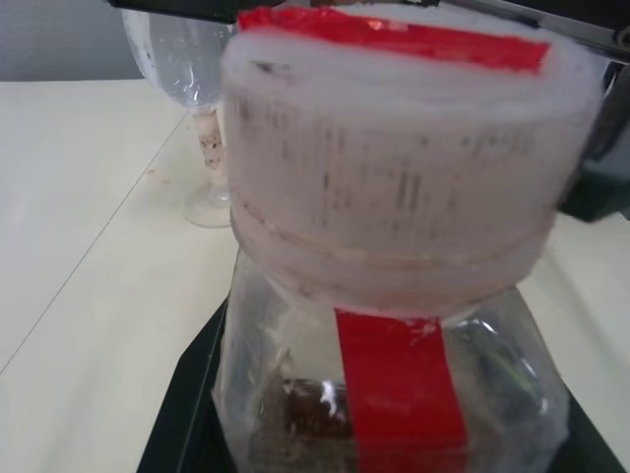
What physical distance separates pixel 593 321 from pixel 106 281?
0.319 m

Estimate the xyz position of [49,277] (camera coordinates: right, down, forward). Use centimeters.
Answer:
(-18.6, 2.7, 26.9)

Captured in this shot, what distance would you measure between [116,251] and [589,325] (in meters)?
0.325

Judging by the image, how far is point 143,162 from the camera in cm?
38.7

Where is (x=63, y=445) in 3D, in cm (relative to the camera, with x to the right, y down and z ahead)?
(-11.9, 9.8, 18.1)

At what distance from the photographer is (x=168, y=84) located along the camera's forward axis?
0.804 ft

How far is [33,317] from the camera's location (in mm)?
242

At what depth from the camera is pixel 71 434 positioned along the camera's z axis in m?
0.185

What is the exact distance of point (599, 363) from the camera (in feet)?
0.711

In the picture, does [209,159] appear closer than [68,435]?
No

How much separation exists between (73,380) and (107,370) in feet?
0.059

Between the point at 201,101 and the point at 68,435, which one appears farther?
the point at 201,101

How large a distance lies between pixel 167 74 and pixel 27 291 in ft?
0.574

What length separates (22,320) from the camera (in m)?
0.241

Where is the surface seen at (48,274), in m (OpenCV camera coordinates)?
(-0.189, 0.025, 0.272)

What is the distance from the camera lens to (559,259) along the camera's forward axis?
0.897ft

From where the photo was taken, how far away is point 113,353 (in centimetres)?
22.0

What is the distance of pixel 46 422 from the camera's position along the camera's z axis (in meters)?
0.191

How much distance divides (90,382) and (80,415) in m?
0.018
